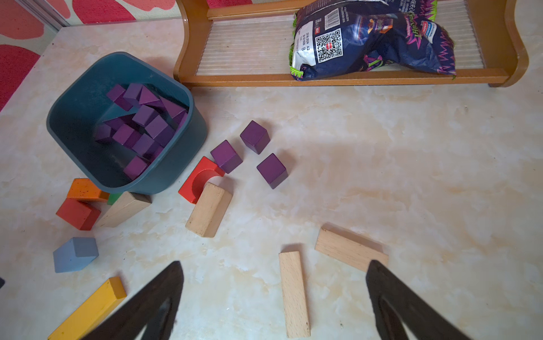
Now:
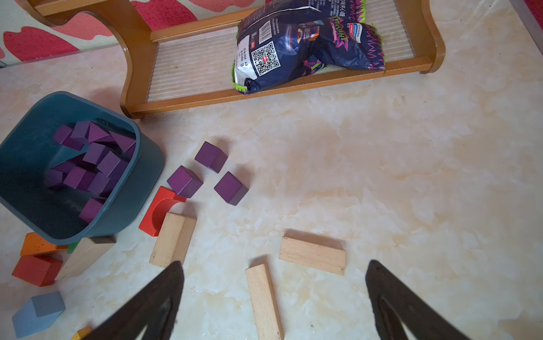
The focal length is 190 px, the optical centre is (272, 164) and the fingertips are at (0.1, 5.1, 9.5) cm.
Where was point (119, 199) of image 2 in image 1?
[165, 160]
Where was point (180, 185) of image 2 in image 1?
[223, 159]
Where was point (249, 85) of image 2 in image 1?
[304, 71]
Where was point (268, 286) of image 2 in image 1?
[301, 274]
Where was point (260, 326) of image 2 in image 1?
[289, 313]
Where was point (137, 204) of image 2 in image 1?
[177, 170]
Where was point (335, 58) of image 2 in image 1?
[402, 55]
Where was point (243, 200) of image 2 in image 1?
[281, 185]
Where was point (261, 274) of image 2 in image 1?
[294, 261]
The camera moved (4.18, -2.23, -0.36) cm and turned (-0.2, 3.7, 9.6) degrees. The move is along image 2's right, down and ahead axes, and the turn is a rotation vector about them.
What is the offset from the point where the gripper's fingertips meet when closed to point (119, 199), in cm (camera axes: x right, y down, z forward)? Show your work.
In image 1: (165, 160)
Lens distortion: small
With the camera's turn undone = (165, 160) rotated by (0.2, -3.7, -9.6) degrees = (149, 179)
Shift in x = 149 - 119 = 30 px
Pixels from centre = 149 - 272 = -123 px
Depth = (focal length · move right - pixels from centre · move ahead) / shift = (190 · 4.18 - (-123) · (-0.36)) / 30 = (794.2 - 44.28) / 30 = 749.92 / 30 = 25.0 cm
Right of the camera ≈ -20.2 cm
Down from the camera ≈ 4.3 cm
From the fingertips = (right, down, depth) - fingertips = (-20.2, 4.3, 25.0) - (0.1, 5.1, 9.5) = (-20.3, -0.8, 15.5) cm
Between the fingers? no
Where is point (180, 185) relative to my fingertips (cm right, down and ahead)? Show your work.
In image 1: (223, 159)
Lens distortion: small
With the camera's turn undone = (223, 159) rotated by (0.2, -3.7, -9.6) degrees = (210, 168)
Shift in x = 210 - 180 = 30 px
Pixels from centre = 210 - 272 = -62 px
Depth = (focal length · move right - pixels from centre · move ahead) / shift = (190 · 4.18 - (-62) · (-0.36)) / 30 = (794.2 - 22.32) / 30 = 771.88 / 30 = 25.7 cm
Right of the camera ≈ -12.5 cm
Down from the camera ≈ 2.7 cm
From the fingertips = (right, down, depth) - fingertips = (-12.5, 2.7, 25.7) - (0.1, 5.1, 9.5) = (-12.6, -2.4, 16.2) cm
Between the fingers? no
